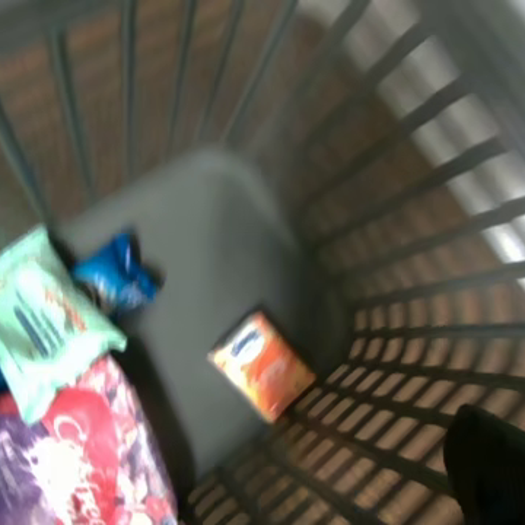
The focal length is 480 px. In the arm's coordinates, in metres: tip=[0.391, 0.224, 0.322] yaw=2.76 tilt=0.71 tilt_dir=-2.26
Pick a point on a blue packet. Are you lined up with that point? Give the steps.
Blue packet: at (115, 279)
Where the gripper would land if lowered vertically: (128, 384)
Error right in the picture ≈ -0.012 m
Error up in the picture ≈ 0.077 m
Picture right, in the arm's axes = (cos(yaw), sin(yaw)) = (cos(2.76), sin(2.76)) = (-0.928, 0.372)
Picture up, in the arm's axes = (-sin(yaw), cos(yaw)) = (-0.372, -0.928)
Move = error right * picture right + error up * picture up = -0.012 * (-0.928, 0.372) + 0.077 * (-0.372, -0.928) = (-0.018, -0.076) m
Goal = tip + move = (0.391, 0.224) + (-0.018, -0.076) = (0.373, 0.148) m
Length of the move = sqrt((-0.018)^2 + (-0.076)^2) = 0.078 m
Lined up (within 0.02 m)? 0.078 >= 0.02, so no
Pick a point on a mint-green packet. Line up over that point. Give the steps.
Mint-green packet: at (47, 333)
Where the gripper would land if lowered vertically: (128, 384)
Error right in the picture ≈ -0.056 m
Error up in the picture ≈ 0.034 m
Picture right, in the arm's axes = (cos(yaw), sin(yaw)) = (cos(2.76), sin(2.76)) = (-0.928, 0.372)
Picture up, in the arm's axes = (-sin(yaw), cos(yaw)) = (-0.372, -0.928)
Move = error right * picture right + error up * picture up = -0.056 * (-0.928, 0.372) + 0.034 * (-0.372, -0.928) = (0.039, -0.052) m
Goal = tip + move = (0.391, 0.224) + (0.039, -0.052) = (0.430, 0.172) m
Length of the move = sqrt(0.039^2 + (-0.052)^2) = 0.065 m
Lined up before moving (within 0.02 m)? 0.065 >= 0.02, so no
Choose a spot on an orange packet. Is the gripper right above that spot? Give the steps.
Orange packet: at (258, 362)
Where the gripper would land if lowered vertically: (128, 384)
Error right in the picture ≈ 0.103 m
Error up in the picture ≈ 0.015 m
Picture right, in the arm's axes = (cos(yaw), sin(yaw)) = (cos(2.76), sin(2.76)) = (-0.928, 0.372)
Picture up, in the arm's axes = (-sin(yaw), cos(yaw)) = (-0.372, -0.928)
Move = error right * picture right + error up * picture up = 0.103 * (-0.928, 0.372) + 0.015 * (-0.372, -0.928) = (-0.101, 0.024) m
Goal = tip + move = (0.391, 0.224) + (-0.101, 0.024) = (0.290, 0.248) m
Length of the move = sqrt((-0.101)^2 + 0.024^2) = 0.104 m
Lined up (within 0.02 m)? 0.104 >= 0.02, so no
